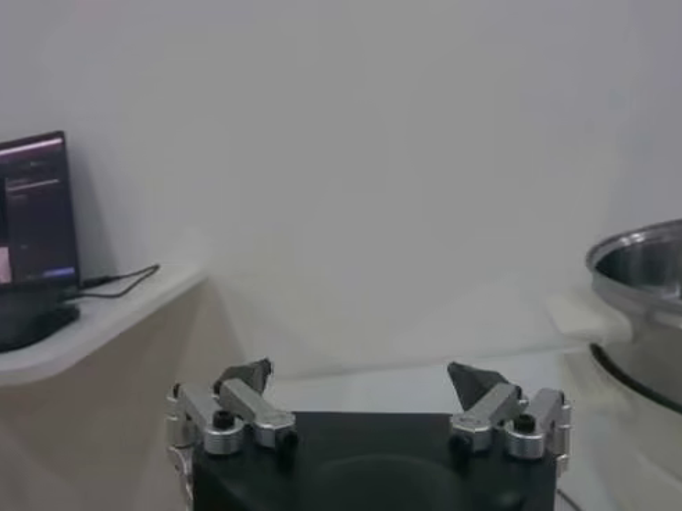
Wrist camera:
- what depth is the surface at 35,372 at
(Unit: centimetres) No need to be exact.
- around 42 cm
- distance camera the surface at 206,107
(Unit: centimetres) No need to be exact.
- around 72 cm
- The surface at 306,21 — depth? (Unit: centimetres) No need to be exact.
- around 68 cm
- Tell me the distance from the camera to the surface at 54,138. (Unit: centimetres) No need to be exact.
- around 74 cm
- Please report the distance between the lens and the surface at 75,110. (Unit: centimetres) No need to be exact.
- around 76 cm
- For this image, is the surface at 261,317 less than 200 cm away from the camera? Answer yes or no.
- yes
